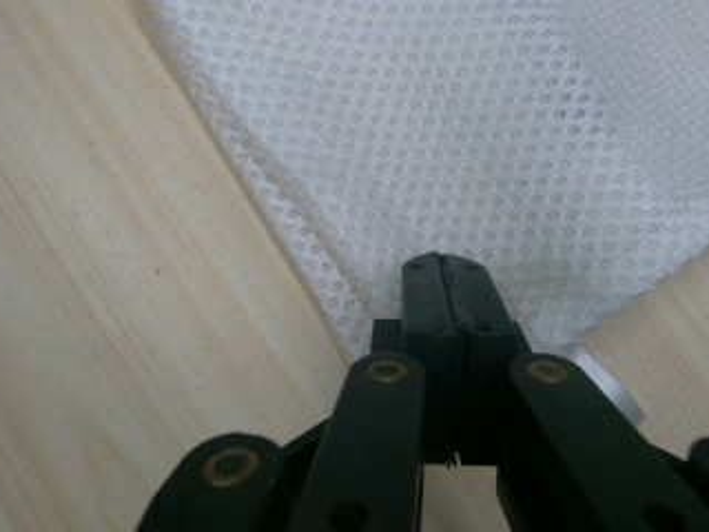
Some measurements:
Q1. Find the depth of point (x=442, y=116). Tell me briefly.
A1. 4.4 in.

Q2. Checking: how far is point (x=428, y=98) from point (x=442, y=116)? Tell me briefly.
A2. About 0.2 in.

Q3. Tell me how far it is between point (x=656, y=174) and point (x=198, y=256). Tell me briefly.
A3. 4.3 in

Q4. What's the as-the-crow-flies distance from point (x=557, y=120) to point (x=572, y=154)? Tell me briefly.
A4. approx 0.3 in

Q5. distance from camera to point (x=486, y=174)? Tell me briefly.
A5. That's 4.3 in.

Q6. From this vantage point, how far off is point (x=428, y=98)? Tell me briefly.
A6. About 4.4 in from the camera.

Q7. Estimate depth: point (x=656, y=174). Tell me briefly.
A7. Roughly 4.2 in.

